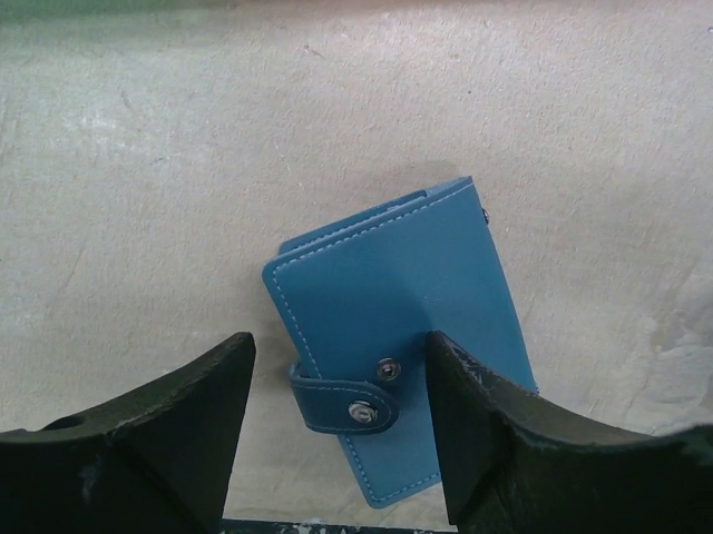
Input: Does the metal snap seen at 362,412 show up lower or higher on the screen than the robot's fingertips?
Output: lower
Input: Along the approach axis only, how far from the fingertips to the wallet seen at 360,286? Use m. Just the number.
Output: 0.010
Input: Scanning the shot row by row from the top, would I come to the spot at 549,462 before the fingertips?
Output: no
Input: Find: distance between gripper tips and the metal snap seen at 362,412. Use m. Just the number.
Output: 0.024
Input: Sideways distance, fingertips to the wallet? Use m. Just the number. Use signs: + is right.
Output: 0.008
